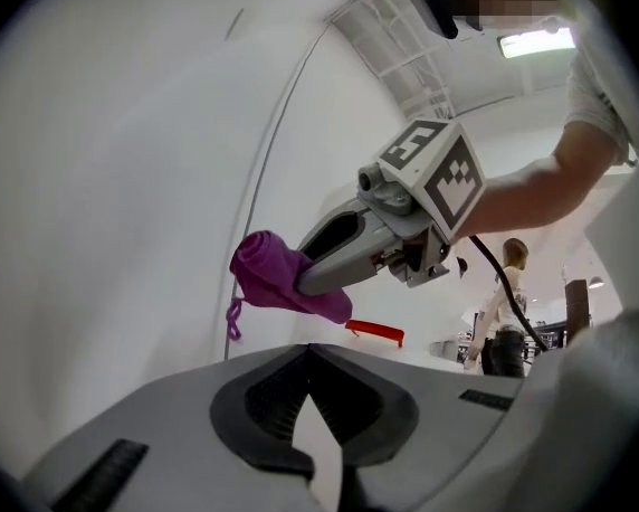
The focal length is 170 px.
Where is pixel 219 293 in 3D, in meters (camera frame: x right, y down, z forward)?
(-0.159, 0.060, 0.240)

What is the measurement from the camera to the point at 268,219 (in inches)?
11.88

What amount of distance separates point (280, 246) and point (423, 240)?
0.360ft

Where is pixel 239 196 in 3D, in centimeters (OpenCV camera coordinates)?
(-13.7, -10.5, 26.4)

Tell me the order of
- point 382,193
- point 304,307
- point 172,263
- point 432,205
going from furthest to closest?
point 172,263 → point 304,307 → point 382,193 → point 432,205

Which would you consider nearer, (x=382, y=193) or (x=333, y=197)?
(x=382, y=193)

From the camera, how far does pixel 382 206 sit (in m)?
0.14

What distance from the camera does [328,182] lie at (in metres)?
0.43

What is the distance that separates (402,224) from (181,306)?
0.966 ft

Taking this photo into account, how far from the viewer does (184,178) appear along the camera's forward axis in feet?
0.66

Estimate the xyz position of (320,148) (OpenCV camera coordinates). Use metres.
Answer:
(0.005, -0.294, 0.416)

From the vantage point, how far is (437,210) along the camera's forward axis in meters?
0.10

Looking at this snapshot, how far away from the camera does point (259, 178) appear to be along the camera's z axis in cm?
28.9

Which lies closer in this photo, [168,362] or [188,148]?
[168,362]

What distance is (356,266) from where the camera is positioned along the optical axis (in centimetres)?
13.3

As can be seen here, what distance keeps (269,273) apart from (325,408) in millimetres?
102

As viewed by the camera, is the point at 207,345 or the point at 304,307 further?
the point at 207,345

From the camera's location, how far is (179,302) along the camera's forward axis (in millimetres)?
196

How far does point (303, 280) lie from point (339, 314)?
0.08 metres

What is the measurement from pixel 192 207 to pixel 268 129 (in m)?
0.24

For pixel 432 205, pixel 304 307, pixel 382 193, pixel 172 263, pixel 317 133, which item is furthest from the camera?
pixel 317 133

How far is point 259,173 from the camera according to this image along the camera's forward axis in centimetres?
29.1

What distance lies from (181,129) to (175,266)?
0.23 metres
